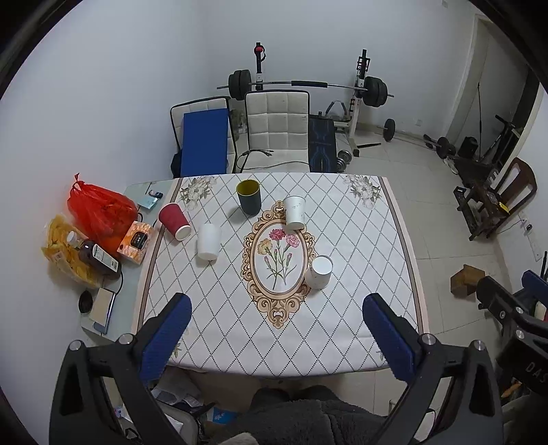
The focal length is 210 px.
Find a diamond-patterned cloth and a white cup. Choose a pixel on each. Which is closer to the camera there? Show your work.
Diamond-patterned cloth: pixel (212, 308), depth ≈ 53.5 cm
White cup: pixel (295, 212), depth ≈ 63.1 cm
Compare the depths: 53.5 < 63.1
Answer: diamond-patterned cloth
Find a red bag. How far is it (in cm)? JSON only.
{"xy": [99, 209], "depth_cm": 53.8}
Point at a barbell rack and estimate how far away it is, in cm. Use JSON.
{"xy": [308, 84], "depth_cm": 161.2}
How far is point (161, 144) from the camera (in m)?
1.11
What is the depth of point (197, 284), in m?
0.57
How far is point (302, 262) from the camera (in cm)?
60.4
